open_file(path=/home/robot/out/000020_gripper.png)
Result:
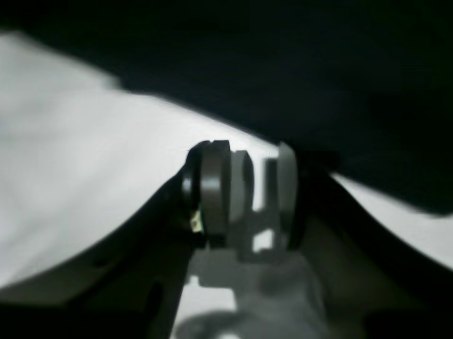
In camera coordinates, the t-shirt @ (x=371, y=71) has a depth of 0.14 metres.
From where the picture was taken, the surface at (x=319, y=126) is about 0.15 metres away.
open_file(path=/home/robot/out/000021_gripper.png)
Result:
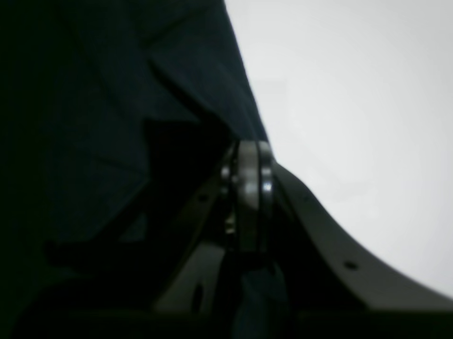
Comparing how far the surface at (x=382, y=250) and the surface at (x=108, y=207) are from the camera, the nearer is the surface at (x=108, y=207).
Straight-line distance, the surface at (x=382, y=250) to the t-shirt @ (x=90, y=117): 0.27 metres.
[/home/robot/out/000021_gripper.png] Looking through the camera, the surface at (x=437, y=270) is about 0.28 metres away.
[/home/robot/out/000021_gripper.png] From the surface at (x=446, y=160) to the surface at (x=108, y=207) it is 0.32 metres.
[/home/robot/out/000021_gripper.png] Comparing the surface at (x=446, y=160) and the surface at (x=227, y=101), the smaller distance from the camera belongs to the surface at (x=227, y=101).
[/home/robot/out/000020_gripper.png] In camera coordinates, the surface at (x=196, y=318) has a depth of 0.19 metres.
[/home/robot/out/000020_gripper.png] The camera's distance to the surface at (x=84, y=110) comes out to 0.20 metres.
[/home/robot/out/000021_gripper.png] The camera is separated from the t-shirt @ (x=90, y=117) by 0.15 metres.
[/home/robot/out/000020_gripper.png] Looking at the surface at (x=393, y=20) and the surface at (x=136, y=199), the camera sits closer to the surface at (x=393, y=20).
